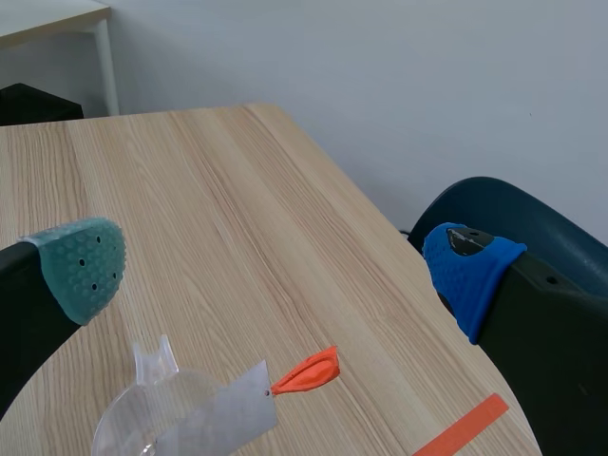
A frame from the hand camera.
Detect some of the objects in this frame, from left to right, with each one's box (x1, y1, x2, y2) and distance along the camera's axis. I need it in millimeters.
- clear plastic cup: [91, 335, 218, 456]; 275 mm
- dark blue chair: [408, 177, 608, 296]; 564 mm
- orange tape strip: [413, 393, 508, 456]; 375 mm

